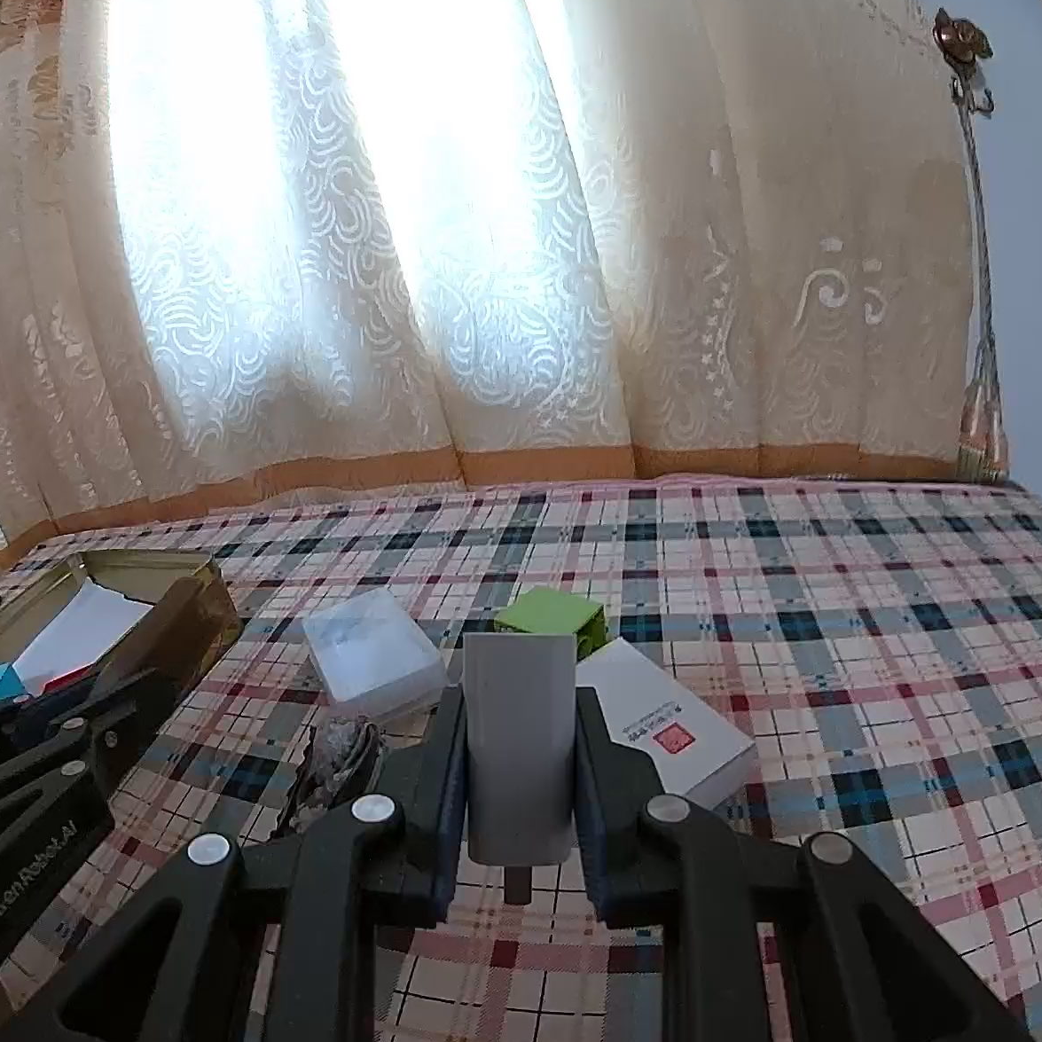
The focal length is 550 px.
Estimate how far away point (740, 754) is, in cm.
16.2
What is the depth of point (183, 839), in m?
0.174
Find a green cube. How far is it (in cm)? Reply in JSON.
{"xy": [544, 610], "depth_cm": 24.0}
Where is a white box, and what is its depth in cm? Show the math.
Location: (372, 654)
Edges: (320, 676), (427, 637)
Apparent span = sqrt((427 - 320)^2 + (676 - 637)^2) = 114 px
Actual span: about 5.2 cm
Distance = focal length * actual span / apparent span = 550 * 5.2 / 114 = 25.1 cm
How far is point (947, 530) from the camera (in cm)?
30.2
